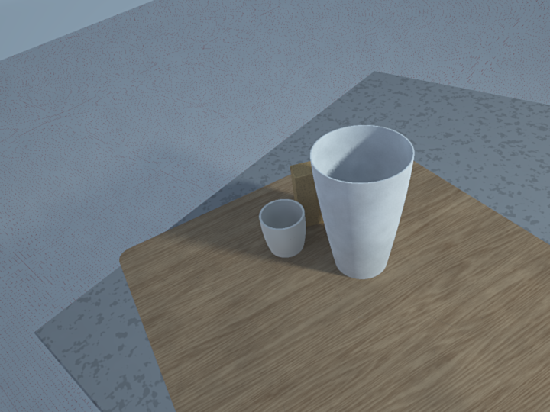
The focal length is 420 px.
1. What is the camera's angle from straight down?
About 49 degrees.
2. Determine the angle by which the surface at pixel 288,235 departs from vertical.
About 1 degree.
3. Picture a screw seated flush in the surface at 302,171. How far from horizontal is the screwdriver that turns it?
About 89 degrees.
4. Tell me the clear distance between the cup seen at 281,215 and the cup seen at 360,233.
About 1 in.
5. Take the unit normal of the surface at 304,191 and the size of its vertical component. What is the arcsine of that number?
About 0 degrees.
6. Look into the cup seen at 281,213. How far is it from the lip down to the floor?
About 2 in.
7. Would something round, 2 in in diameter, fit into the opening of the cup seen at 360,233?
Yes.
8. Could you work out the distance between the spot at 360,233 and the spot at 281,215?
About 6 in.
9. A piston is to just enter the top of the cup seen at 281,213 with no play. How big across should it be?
About 2 in.
